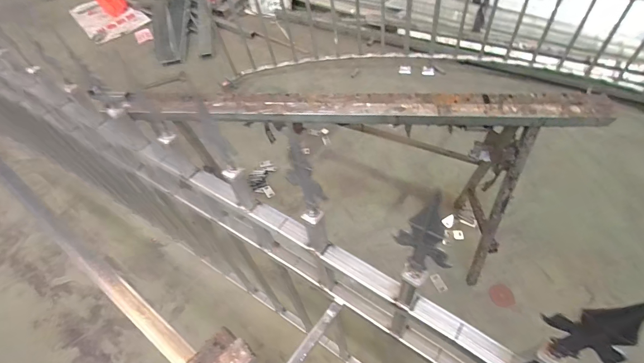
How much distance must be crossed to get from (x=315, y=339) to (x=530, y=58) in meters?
2.029

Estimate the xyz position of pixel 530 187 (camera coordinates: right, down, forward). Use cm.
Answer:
(93.7, 2.6, 155.1)

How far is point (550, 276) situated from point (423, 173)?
2.162 ft

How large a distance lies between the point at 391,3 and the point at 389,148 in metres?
1.076

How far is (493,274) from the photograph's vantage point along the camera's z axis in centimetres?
138.4

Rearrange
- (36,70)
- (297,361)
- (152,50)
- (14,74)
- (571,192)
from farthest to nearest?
(152,50) → (571,192) → (14,74) → (36,70) → (297,361)

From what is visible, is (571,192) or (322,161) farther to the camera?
(322,161)

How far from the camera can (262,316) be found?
1.342 metres

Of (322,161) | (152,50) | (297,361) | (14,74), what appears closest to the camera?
(297,361)

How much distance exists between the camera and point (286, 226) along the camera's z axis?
1.743 ft

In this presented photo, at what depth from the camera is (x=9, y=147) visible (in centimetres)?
193.8

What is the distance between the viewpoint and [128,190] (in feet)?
5.224

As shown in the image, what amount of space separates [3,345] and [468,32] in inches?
110.14

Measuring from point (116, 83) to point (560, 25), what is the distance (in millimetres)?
2618

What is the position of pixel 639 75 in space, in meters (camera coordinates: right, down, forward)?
(1.553, -0.517, 1.687)

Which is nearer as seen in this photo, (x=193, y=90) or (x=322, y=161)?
(x=322, y=161)

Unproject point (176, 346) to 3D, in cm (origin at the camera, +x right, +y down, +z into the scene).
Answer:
(-29.2, 33.2, 69.4)

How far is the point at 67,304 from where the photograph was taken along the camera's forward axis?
1438 millimetres

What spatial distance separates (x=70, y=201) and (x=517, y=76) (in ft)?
8.162

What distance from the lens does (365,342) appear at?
3.719 ft

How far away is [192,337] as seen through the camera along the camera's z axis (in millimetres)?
1353

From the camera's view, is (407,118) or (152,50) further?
(152,50)

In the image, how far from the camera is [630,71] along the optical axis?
1730 millimetres
